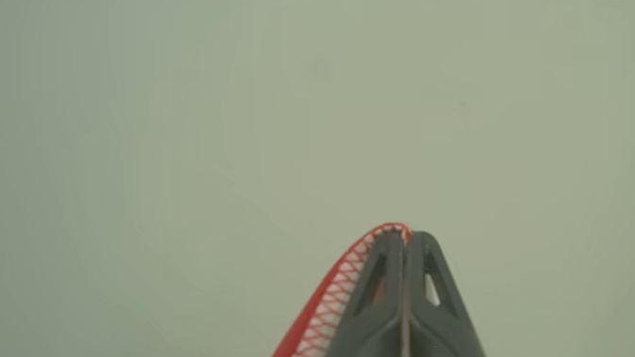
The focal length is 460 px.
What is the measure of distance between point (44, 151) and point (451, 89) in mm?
334

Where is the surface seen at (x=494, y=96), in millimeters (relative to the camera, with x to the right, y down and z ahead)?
(162, -78, 415)

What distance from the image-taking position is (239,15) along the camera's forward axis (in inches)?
15.85

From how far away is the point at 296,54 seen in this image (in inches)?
16.08

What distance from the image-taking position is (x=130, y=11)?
40.2 centimetres

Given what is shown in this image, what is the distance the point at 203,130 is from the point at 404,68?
17.7cm

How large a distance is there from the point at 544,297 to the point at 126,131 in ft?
1.373

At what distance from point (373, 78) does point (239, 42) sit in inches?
4.33

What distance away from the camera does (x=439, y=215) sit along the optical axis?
1.422 ft

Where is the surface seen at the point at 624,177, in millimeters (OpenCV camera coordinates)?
(308, -6, 418)

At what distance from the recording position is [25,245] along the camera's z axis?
42.6cm

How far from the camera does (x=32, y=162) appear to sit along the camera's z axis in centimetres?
41.7

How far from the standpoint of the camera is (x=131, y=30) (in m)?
0.404

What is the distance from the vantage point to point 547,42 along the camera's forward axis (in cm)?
40.4

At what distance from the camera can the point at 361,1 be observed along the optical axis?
1.313ft

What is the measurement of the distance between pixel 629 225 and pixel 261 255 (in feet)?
1.223

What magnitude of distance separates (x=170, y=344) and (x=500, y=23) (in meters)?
0.416

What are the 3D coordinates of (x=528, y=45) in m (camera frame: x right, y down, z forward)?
(0.190, -0.123, 0.406)
